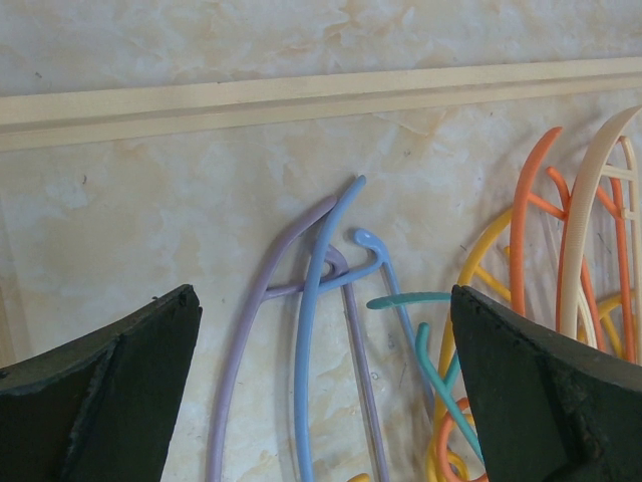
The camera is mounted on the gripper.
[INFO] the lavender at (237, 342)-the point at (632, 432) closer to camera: point at (632, 432)
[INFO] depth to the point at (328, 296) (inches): 11
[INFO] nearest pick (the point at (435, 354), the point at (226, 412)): point at (226, 412)
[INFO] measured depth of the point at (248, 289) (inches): 11
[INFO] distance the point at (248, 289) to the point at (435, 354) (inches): 6
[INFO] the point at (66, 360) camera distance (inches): 3
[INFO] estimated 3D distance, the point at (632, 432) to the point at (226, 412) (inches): 9
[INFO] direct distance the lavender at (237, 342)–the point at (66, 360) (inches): 7
